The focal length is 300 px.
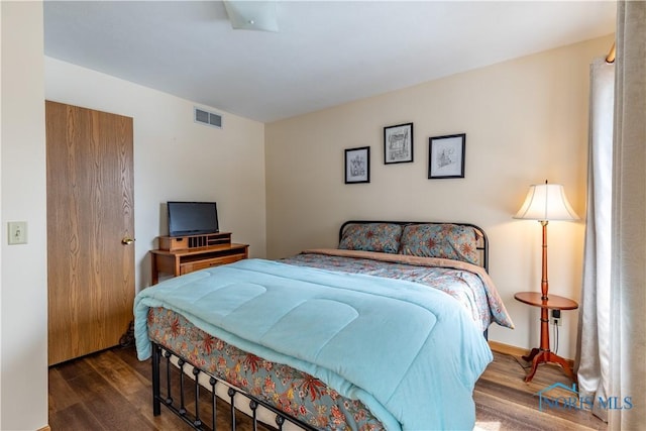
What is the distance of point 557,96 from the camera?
231 cm

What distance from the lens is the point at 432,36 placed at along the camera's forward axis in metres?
2.17

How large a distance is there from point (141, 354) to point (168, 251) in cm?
132

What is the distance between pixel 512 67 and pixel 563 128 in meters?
0.67

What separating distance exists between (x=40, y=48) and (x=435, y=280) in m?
2.51

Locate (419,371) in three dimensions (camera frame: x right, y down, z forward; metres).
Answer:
(0.30, 0.49, 0.93)

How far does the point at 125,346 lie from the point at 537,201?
3534mm

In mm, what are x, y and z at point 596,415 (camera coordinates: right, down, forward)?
(1559, 1141, 1702)

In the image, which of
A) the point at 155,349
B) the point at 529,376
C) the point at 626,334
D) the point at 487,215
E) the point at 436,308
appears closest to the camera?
the point at 626,334

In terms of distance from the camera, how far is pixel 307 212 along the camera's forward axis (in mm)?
3906

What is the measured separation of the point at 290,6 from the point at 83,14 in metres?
1.34

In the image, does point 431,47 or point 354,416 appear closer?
point 354,416

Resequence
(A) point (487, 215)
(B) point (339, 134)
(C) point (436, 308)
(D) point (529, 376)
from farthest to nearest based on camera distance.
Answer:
1. (B) point (339, 134)
2. (A) point (487, 215)
3. (D) point (529, 376)
4. (C) point (436, 308)

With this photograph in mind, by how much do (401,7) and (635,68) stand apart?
1484mm

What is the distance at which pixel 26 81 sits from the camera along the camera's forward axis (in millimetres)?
1461

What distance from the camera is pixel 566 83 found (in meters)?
2.28

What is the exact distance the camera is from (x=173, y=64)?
100 inches

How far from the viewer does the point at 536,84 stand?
2402 mm

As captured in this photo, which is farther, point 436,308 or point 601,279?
point 601,279

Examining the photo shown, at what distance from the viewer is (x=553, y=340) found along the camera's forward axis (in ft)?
7.70

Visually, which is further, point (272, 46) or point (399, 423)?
point (272, 46)

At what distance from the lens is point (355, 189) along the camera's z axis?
3.46 m

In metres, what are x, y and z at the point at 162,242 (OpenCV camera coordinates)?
(-1.65, 0.28, 3.05)
